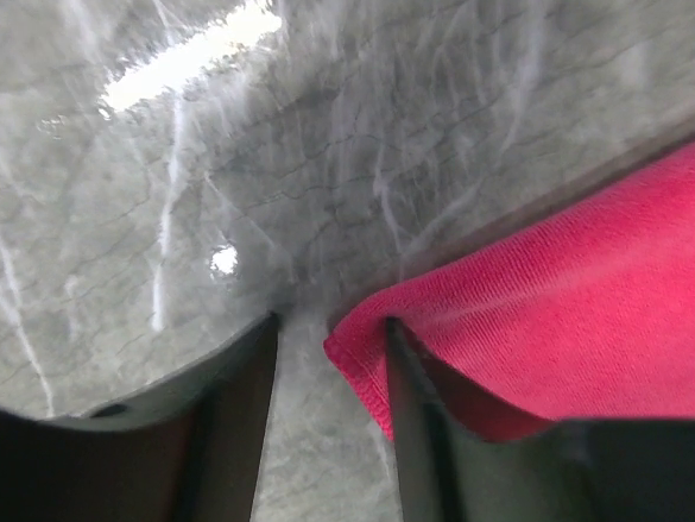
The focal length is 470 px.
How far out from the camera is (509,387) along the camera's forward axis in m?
0.16

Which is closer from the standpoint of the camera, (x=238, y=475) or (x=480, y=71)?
(x=238, y=475)

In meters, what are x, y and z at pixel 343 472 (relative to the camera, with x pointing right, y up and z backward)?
(-0.001, -0.087, -0.189)

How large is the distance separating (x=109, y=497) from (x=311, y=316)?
104 millimetres

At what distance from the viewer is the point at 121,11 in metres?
0.11

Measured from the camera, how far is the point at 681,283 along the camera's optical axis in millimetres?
142

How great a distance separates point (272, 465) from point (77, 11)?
164 mm

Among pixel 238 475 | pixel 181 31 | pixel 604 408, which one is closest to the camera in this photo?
pixel 238 475

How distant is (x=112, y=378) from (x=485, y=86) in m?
0.15

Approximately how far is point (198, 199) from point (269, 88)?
3.6 cm

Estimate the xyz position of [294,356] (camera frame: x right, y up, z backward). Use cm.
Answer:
(-1.8, -3.3, -15.9)

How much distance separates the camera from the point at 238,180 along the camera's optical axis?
0.13 meters

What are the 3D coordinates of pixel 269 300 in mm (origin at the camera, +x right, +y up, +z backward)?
(-25, -12, -147)

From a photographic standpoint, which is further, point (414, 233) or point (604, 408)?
point (604, 408)

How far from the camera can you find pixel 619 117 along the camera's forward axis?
0.12 meters

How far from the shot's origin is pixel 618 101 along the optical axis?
0.401ft

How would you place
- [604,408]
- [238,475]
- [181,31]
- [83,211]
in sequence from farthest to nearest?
[604,408] → [83,211] → [181,31] → [238,475]

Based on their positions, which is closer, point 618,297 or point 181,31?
point 181,31

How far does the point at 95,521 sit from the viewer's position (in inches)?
1.81

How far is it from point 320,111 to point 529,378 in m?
0.11

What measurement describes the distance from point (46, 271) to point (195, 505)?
0.344 feet

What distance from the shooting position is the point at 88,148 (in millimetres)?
123

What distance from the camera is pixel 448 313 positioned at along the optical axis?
0.471ft
